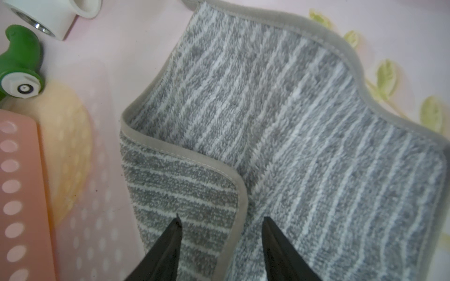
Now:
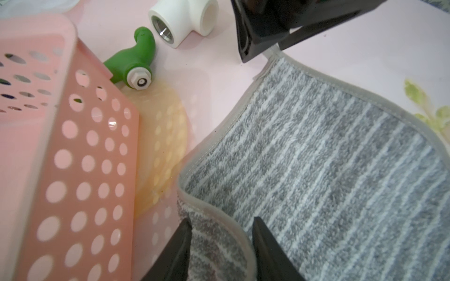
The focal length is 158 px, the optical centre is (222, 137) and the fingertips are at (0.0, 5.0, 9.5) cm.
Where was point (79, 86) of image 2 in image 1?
out of view
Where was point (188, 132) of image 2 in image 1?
[92, 129]
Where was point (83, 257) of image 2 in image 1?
out of view
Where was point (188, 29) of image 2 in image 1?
[68, 14]
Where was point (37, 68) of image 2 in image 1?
out of view
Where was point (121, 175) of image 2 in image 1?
[12, 192]
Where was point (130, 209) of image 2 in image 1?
[41, 222]
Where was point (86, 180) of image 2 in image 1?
out of view
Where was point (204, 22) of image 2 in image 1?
[79, 1]
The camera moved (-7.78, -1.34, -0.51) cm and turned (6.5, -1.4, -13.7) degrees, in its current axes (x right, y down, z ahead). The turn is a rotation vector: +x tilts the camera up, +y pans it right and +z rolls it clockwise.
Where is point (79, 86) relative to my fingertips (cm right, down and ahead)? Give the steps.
Same point in image 1: out of view, so can't triangulate
Depth by eye ≈ 8.7 cm
Right of the camera ≈ -8.0 cm
Down from the camera ≈ -2.7 cm
From the fingertips = (right, down, depth) - fingertips = (-8.0, -2.7, 8.7) - (0.0, 5.0, 9.5) = (-8.0, -7.7, -0.8) cm
Would the fingertips close on that exact spot? no
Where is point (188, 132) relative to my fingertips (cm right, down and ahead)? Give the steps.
Same point in image 1: (92, 129)
Lens distortion: small
With the camera's turn undone = (92, 129) rotated by (-6.5, 1.4, 13.7) degrees = (103, 117)
Disparity in x = 103 - 188 = -85 px
Pixels from centre = 103 - 222 = -119 px
Depth = (focal length * move right - pixels from centre * move ahead) / disparity = (158 * (-7.78) - (-119) * (-0.51)) / (-85) = (-1229.24 - 60.69) / (-85) = -1289.93 / (-85) = 15.2 cm
Right of the camera = (x - centre x) * depth / focal length = (188 - 222) * 15.2 / 158 = -3.3 cm
Down from the camera = (y - centre y) * depth / focal length = (132 - 137) * 15.2 / 158 = -0.5 cm
From the fingertips = (right, down, depth) - fingertips = (-3.3, -0.5, 15.2) - (0.0, 5.0, 9.5) = (-3.3, -5.5, 5.7) cm
Would the fingertips close on that exact spot? no
